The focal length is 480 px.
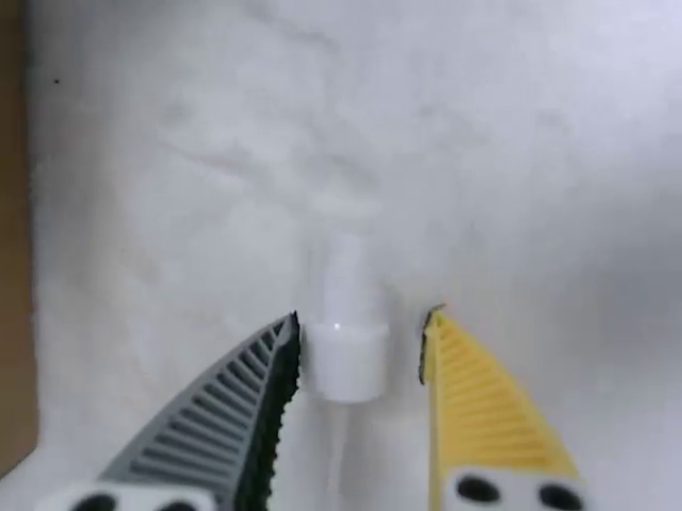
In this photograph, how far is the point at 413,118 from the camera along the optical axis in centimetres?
14.0

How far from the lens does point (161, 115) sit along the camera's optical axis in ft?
0.509

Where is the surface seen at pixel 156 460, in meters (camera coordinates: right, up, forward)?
(-0.032, -0.035, 0.083)

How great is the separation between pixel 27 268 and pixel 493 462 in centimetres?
16.8

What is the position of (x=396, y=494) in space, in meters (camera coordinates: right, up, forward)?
(0.018, -0.077, 0.157)

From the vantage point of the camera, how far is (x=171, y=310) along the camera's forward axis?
16.7cm

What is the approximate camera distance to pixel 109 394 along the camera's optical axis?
0.179 metres

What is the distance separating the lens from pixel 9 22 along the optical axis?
151 mm

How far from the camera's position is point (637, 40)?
0.402 feet

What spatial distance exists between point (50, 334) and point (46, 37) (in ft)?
0.338

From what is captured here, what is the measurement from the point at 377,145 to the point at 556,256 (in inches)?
2.41

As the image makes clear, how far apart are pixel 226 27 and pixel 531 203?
10.5cm

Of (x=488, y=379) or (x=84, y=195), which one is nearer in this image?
(x=488, y=379)

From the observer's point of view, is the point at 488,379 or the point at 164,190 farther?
the point at 164,190

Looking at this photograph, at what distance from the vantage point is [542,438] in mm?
86

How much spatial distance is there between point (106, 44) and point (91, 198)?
0.166 ft

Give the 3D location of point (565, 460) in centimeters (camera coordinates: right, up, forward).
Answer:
(3.8, -3.4, 8.2)

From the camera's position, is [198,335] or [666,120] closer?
[666,120]

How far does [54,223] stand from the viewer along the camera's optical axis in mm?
170

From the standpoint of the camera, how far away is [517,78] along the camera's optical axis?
0.133 metres

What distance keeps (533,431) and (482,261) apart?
64mm
